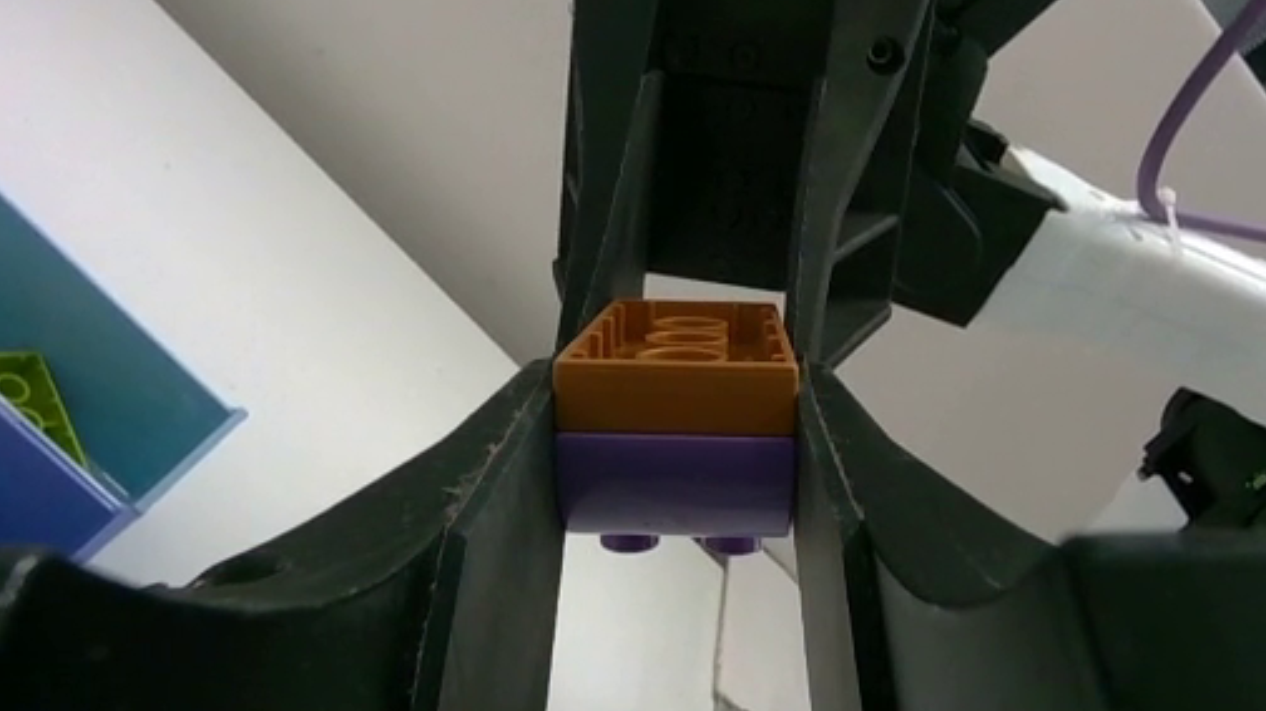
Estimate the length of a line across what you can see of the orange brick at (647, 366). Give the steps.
Real size: about 3.1 cm
Opposite edges: (556, 364), (797, 370)
Apparent size = sqrt((797 - 556)^2 + (370 - 364)^2) = 241 px
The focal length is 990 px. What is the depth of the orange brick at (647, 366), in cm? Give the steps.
Distance = focal length * real size / apparent size = 990 * 3.1 / 241 = 12.7 cm
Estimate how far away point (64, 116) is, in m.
0.545
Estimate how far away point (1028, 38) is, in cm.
69.1
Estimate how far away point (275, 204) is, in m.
0.648
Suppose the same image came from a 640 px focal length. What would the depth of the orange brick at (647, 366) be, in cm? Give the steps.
Distance = focal length * real size / apparent size = 640 * 3.1 / 241 = 8.2 cm
